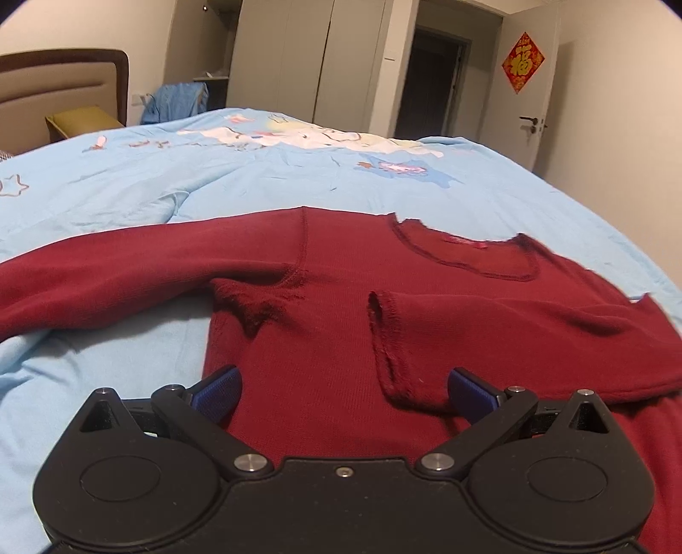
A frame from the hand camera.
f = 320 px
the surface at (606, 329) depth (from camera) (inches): 8
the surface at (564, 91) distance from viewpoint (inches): 64
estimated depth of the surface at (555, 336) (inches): 8
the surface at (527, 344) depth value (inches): 7
